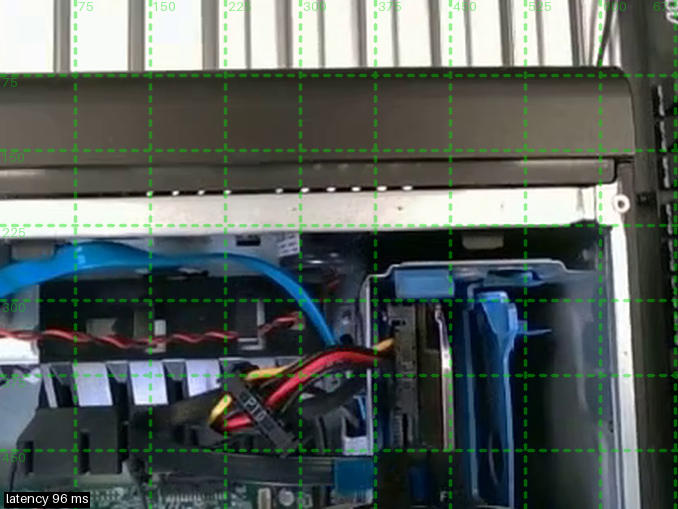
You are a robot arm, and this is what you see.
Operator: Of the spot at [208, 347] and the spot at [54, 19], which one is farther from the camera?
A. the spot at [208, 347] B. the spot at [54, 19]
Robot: B
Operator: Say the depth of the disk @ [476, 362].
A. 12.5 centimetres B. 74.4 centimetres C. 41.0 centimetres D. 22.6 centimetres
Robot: D
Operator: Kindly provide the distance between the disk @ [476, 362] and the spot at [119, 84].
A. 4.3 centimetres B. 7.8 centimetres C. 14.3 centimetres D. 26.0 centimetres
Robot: C
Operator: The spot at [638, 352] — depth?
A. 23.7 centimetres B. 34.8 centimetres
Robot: B
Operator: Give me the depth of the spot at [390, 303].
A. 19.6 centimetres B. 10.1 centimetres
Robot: A
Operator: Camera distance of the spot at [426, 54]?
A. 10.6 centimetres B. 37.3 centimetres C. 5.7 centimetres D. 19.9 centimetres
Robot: B
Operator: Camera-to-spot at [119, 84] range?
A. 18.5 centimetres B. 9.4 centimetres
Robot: A
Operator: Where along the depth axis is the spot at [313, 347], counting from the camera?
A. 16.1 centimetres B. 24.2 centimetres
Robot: B
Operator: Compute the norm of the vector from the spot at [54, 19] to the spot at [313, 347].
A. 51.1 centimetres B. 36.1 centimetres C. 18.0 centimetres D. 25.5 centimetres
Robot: D
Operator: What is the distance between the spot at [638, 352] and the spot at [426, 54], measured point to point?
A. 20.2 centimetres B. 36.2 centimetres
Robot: A
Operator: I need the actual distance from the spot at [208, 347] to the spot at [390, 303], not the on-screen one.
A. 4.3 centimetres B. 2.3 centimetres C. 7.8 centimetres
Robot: C
